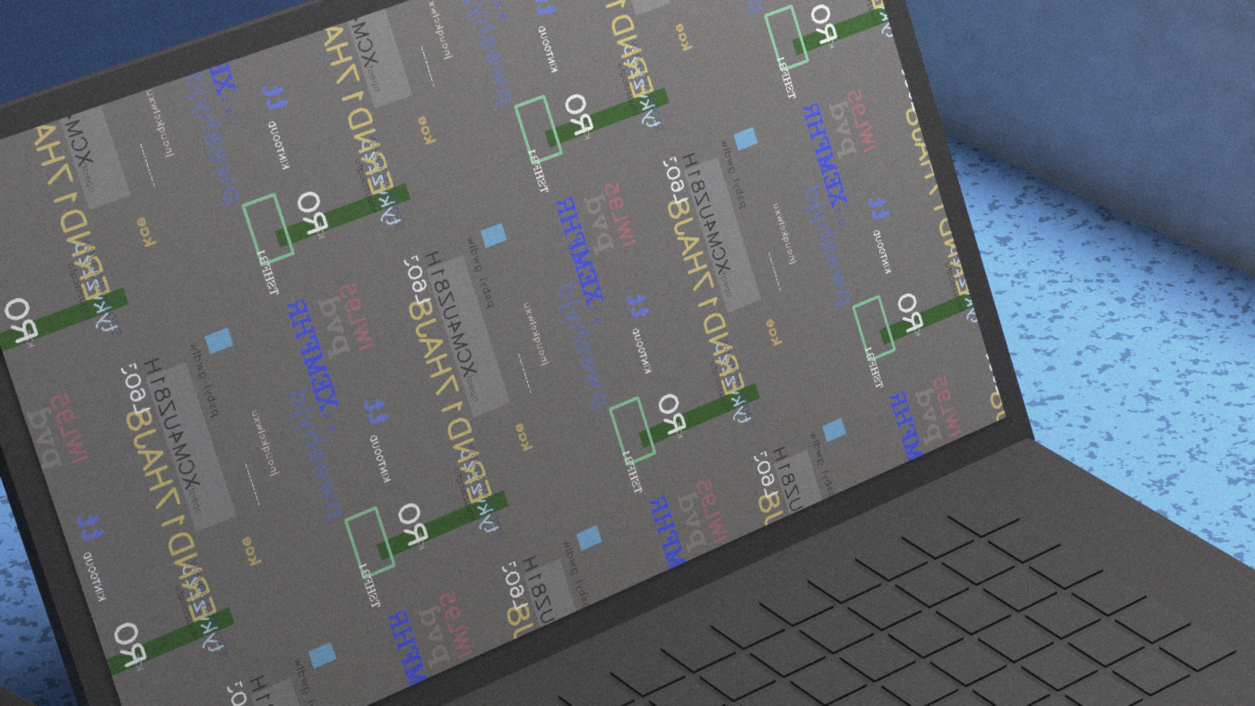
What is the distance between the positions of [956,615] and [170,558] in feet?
0.790

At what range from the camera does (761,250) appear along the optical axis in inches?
46.70

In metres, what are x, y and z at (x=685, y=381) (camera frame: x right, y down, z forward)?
(0.018, 0.009, 1.170)

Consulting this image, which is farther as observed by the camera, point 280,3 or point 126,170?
point 280,3

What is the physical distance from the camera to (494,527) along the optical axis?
1.132m

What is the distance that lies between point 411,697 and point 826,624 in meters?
0.129

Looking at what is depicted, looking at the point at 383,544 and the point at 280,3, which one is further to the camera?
the point at 280,3

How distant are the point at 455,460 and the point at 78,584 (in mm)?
125

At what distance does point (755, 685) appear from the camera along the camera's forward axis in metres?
1.123

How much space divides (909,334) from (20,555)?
293mm

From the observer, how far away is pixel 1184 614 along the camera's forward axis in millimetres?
1149

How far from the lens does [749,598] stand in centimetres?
116.5

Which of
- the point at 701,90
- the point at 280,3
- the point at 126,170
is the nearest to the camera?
the point at 126,170

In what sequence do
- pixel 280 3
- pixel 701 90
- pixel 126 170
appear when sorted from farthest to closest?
pixel 280 3
pixel 701 90
pixel 126 170

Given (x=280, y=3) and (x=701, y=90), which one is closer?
(x=701, y=90)

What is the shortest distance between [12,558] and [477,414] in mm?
183

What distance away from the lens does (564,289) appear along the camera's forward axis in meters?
1.148

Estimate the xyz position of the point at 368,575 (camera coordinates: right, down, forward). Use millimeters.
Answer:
(-75, 65, 1110)

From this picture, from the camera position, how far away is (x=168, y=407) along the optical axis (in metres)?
1.078

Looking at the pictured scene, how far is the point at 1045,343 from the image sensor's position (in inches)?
51.80

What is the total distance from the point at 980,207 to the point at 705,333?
257 mm

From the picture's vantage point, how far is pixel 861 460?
3.950 ft

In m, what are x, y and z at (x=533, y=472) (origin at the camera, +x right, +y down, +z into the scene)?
(-0.028, 0.036, 1.140)
